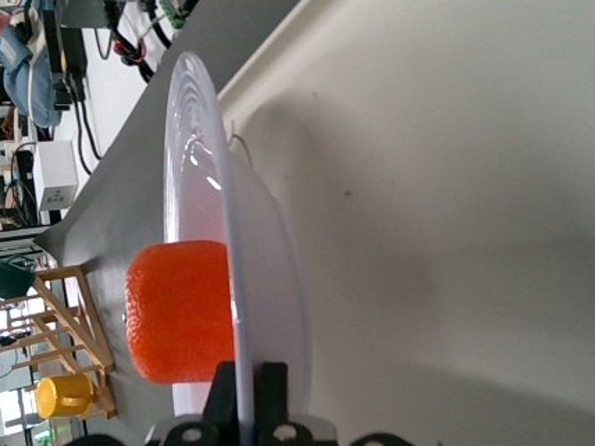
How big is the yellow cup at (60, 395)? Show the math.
Real span ~ 9.0 cm
Edges: (37, 397), (94, 393)
Apparent span = sqrt((94 - 37)**2 + (397 - 393)**2) = 57 px
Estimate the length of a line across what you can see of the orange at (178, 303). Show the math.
Real span ~ 5.6 cm
Edges: (176, 244), (182, 381)
Apparent span = sqrt((182 - 176)**2 + (381 - 244)**2) = 137 px
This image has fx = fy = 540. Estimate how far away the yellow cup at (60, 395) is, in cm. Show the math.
Distance = focal length * real span / apparent span = 540 * 9.0 / 57 = 85.3 cm
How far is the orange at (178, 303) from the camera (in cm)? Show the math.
Distance = focal length * real span / apparent span = 540 * 5.6 / 137 = 22.1 cm
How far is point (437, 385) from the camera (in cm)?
19.7
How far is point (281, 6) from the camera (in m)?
0.270
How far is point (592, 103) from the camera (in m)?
0.135
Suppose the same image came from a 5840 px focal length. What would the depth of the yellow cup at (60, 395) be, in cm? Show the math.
Distance = focal length * real span / apparent span = 5840 * 9.0 / 57 = 922.1 cm
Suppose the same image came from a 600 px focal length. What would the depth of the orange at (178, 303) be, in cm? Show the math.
Distance = focal length * real span / apparent span = 600 * 5.6 / 137 = 24.5 cm
